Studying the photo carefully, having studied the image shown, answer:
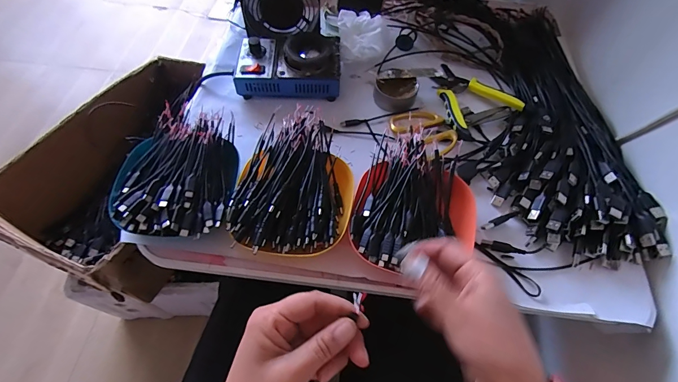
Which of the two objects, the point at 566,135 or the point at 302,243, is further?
the point at 566,135

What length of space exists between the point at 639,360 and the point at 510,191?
0.239m

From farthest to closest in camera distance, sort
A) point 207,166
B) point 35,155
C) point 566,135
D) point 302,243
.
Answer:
1. point 35,155
2. point 566,135
3. point 207,166
4. point 302,243

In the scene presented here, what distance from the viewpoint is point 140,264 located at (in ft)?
1.844

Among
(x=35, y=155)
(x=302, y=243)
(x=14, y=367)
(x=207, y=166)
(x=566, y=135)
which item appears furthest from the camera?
(x=14, y=367)

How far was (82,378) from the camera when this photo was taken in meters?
0.796

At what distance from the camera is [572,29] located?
2.024ft

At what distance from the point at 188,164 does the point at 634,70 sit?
0.586 m

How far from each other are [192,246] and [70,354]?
0.677 meters

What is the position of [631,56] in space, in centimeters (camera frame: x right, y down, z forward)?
(39.3, -18.1, 47.9)

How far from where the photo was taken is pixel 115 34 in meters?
1.367

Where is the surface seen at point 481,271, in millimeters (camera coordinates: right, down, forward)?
(114, 64, 285)

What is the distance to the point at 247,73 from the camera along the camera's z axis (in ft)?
1.650

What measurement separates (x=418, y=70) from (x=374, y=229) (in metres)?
0.275

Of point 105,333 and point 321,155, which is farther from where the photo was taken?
point 105,333

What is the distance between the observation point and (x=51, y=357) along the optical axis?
806mm

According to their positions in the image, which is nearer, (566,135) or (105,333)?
(566,135)

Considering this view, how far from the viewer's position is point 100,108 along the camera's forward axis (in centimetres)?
65.9

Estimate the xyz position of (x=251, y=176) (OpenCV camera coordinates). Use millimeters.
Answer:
(-103, -17, 419)

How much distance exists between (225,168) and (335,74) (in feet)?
0.674

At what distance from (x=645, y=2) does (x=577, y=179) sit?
10.18 inches

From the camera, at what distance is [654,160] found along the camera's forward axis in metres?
0.416

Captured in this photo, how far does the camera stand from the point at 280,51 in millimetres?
516
